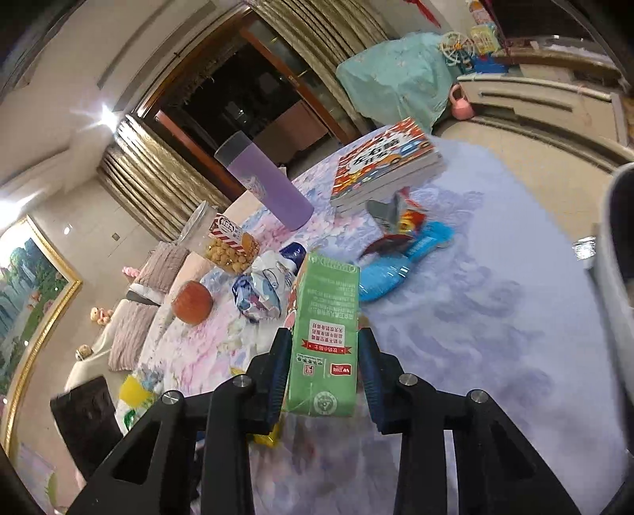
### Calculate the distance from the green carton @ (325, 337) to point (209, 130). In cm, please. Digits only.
387.1

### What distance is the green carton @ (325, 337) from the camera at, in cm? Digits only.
10.9

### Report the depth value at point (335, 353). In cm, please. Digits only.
10.6

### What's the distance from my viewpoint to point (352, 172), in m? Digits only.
0.352

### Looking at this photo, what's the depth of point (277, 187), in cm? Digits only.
37.8

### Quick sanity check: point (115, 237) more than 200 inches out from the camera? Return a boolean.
False

